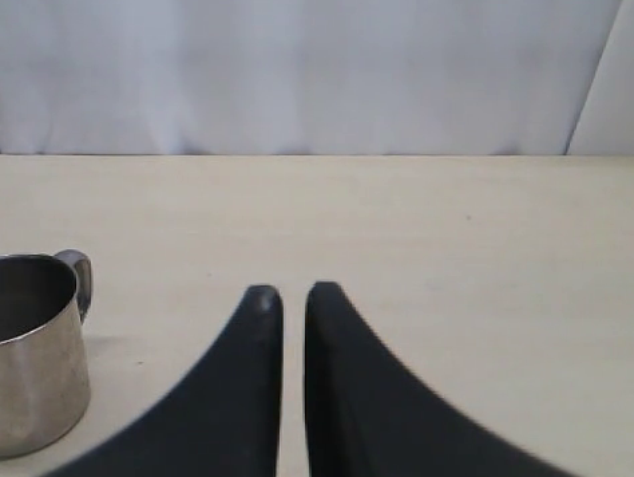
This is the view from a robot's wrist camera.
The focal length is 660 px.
Operator: Can you measure the point at (84, 420) to the point at (145, 409)?
a) 1 centimetre
b) 2 centimetres
c) 3 centimetres
Robot: c
Operator: Pick the farther one: the point at (84, 420) or the point at (438, 338).
a) the point at (84, 420)
b) the point at (438, 338)
Robot: b
Operator: Along the viewing direction, how far away is the point at (523, 197)?
a) 66 centimetres
b) 105 centimetres
c) 41 centimetres
Robot: a
Operator: Which is further off, the point at (207, 308) or the point at (58, 16)?
a) the point at (207, 308)
b) the point at (58, 16)
Robot: b
Operator: Report the depth value at the point at (214, 73).
a) 66 centimetres
b) 128 centimetres
Robot: a
Operator: distance camera the point at (145, 409)
a) 23 centimetres
b) 13 centimetres
c) 40 centimetres
d) 7 centimetres
Robot: c
Operator: The point at (214, 73) is how far from the point at (58, 16)?
a) 42 centimetres
b) 67 centimetres
c) 16 centimetres
d) 26 centimetres
Robot: c
